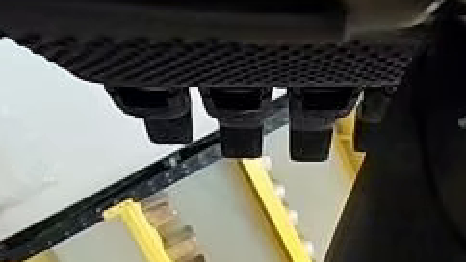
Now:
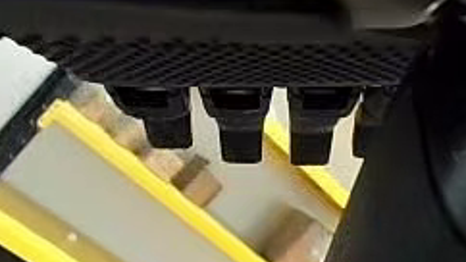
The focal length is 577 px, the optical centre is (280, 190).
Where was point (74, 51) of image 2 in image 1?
on the gripper
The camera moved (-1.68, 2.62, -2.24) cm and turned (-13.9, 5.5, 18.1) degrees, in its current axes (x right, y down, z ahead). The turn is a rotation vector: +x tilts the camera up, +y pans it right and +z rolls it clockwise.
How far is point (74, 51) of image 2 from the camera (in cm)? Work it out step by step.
Same point in image 1: it moves with the camera, so can't triangulate
Depth by eye ≈ 9.3 cm
